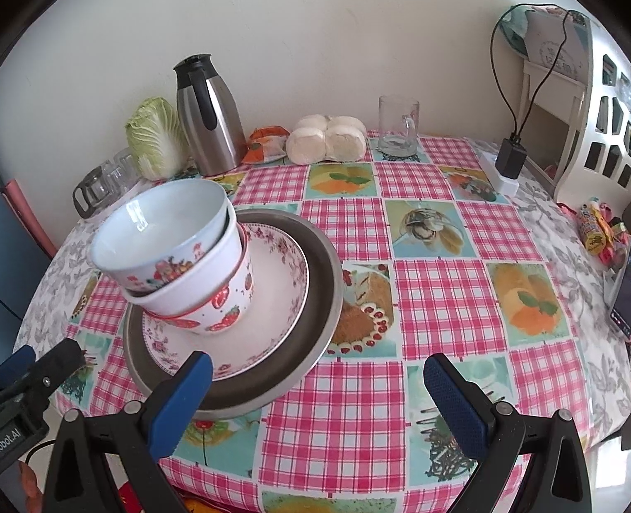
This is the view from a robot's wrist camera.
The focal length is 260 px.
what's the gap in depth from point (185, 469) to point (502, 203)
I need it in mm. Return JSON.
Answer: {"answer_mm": 194}
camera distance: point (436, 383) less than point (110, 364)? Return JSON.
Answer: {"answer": true}
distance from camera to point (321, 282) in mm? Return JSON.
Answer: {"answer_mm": 213}
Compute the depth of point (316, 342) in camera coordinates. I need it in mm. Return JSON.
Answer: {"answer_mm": 176}
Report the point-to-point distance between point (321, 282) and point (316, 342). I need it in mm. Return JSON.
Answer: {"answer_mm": 55}
